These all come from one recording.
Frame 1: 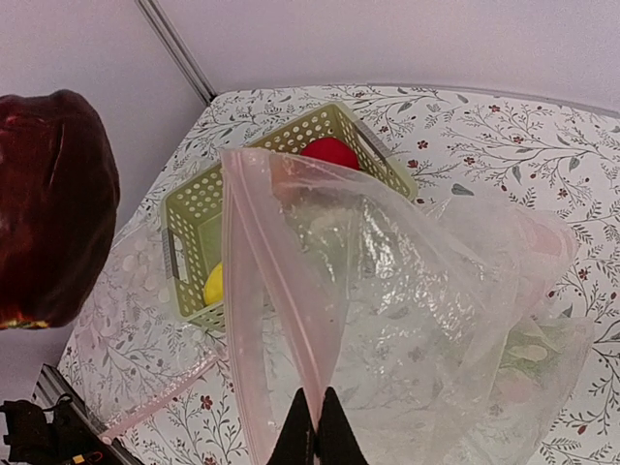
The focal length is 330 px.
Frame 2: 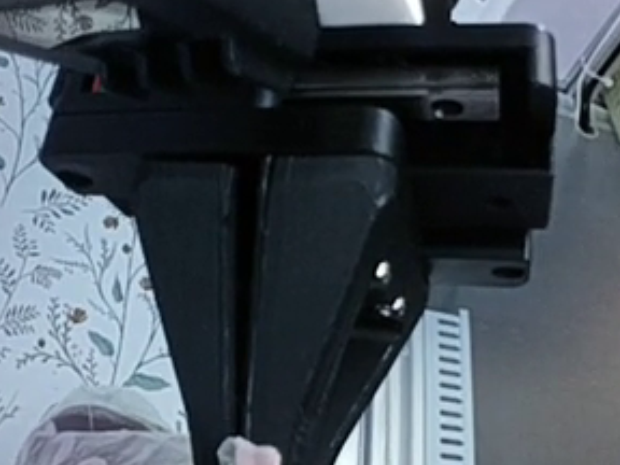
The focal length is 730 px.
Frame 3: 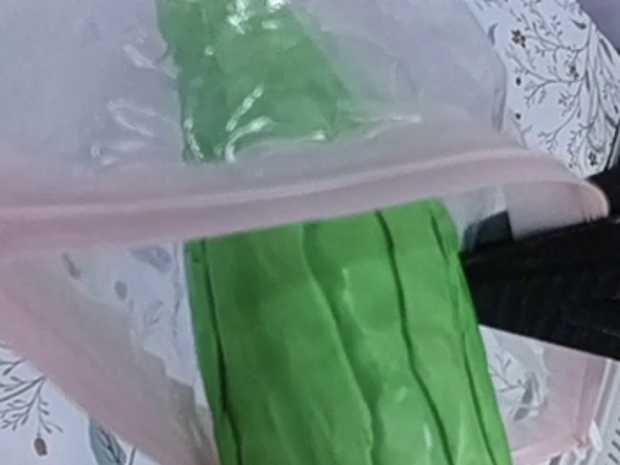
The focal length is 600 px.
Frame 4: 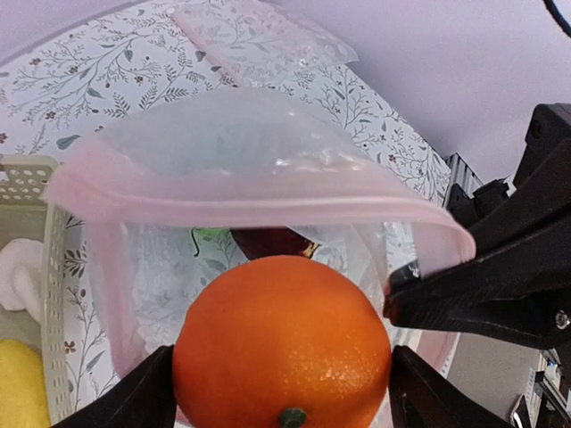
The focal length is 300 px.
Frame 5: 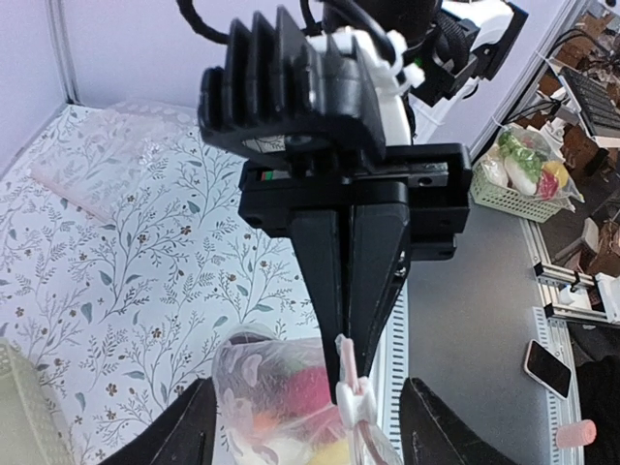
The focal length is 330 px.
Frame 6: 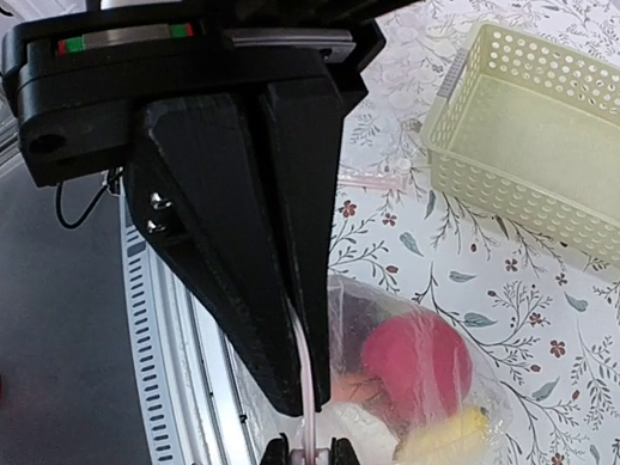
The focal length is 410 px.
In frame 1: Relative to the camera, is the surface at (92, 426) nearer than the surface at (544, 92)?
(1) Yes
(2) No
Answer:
(1) Yes
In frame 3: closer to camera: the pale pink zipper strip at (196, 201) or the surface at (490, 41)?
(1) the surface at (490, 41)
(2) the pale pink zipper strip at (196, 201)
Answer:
(2) the pale pink zipper strip at (196, 201)
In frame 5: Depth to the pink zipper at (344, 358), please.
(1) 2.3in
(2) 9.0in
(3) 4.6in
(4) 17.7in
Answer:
(3) 4.6in
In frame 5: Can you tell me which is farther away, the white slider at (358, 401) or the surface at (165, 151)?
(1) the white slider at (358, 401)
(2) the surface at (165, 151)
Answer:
(2) the surface at (165, 151)
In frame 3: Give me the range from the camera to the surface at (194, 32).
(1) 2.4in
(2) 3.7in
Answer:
(2) 3.7in
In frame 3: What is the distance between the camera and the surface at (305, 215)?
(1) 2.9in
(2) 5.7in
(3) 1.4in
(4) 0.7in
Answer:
(1) 2.9in
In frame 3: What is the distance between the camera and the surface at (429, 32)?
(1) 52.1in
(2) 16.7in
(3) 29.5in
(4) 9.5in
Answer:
(2) 16.7in
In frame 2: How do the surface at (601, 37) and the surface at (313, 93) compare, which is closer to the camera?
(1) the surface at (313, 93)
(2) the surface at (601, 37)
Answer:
(1) the surface at (313, 93)
